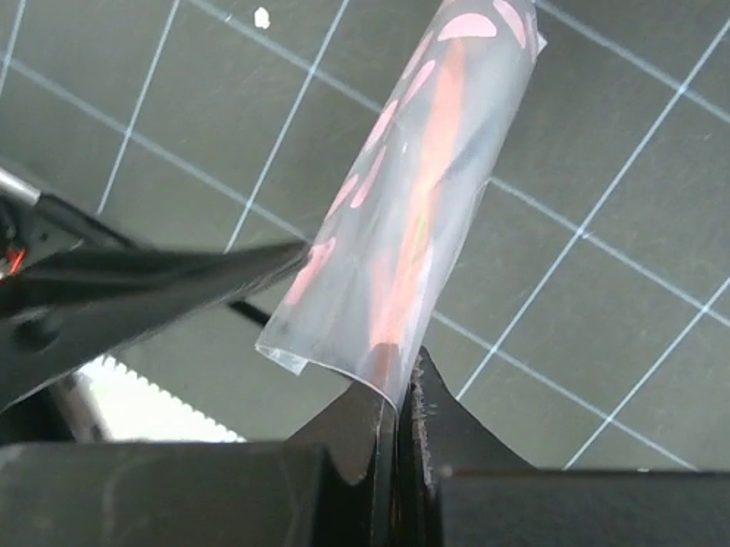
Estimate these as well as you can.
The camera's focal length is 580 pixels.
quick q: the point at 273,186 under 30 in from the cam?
Yes
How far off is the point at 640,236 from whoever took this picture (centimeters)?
37.9 cm
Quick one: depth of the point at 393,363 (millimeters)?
117 mm
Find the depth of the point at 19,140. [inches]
18.2 in
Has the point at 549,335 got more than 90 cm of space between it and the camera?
No
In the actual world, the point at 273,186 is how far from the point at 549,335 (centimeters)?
23.2 cm
